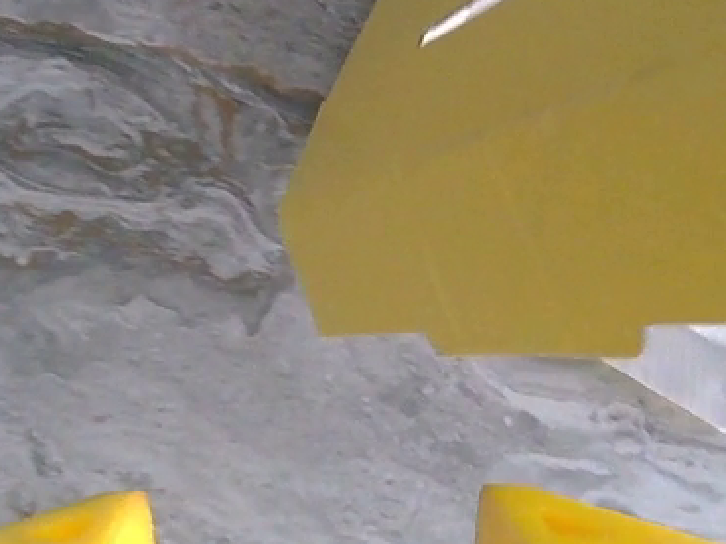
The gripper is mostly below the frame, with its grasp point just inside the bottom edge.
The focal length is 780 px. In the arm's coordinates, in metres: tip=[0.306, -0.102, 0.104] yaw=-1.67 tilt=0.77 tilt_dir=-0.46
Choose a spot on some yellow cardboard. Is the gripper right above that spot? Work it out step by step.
Yellow cardboard: at (652, 140)
Going straight down, the gripper lands at: (183, 490)
Gap right in the picture: about 0.036 m
Gap up in the picture: about 0.046 m
Picture right, in the arm's axes = (cos(yaw), sin(yaw)) = (cos(-1.67), sin(-1.67)) = (-0.099, -0.995)
Picture up, in the arm's axes = (-sin(yaw), cos(yaw)) = (0.995, -0.099)
Move = gap right * picture right + gap up * picture up = 0.036 * (-0.099, -0.995) + 0.046 * (0.995, -0.099) = (0.042, -0.040) m
New position = tip + move = (0.306, -0.102) + (0.042, -0.040) = (0.348, -0.142) m
Distance to move = sqrt(0.042^2 + (-0.040)^2) = 0.058 m
Lined up (within 0.02 m)? 0.058 >= 0.02, so no
